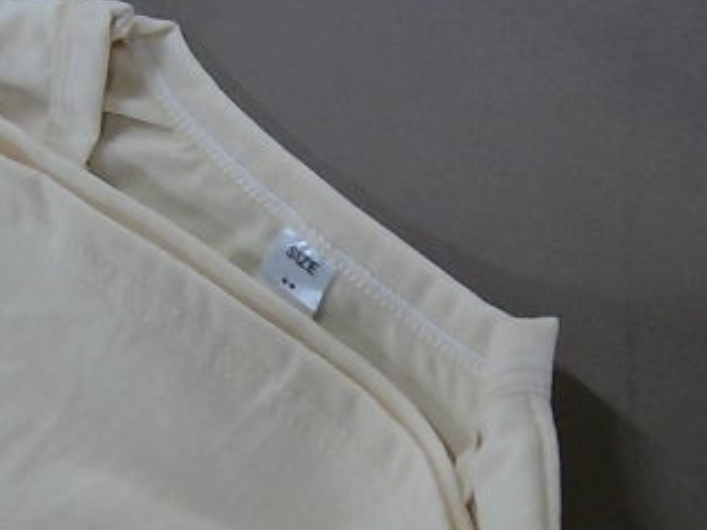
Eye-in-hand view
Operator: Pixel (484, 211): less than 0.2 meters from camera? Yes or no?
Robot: no
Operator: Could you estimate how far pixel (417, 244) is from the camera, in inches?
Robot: 10.1 inches
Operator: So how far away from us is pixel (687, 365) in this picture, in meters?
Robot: 0.229 meters
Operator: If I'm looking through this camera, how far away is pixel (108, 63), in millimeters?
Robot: 296 millimeters
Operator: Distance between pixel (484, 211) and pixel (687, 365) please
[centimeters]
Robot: 6.1 centimeters
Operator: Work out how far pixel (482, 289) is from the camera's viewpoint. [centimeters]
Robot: 25.0 centimeters
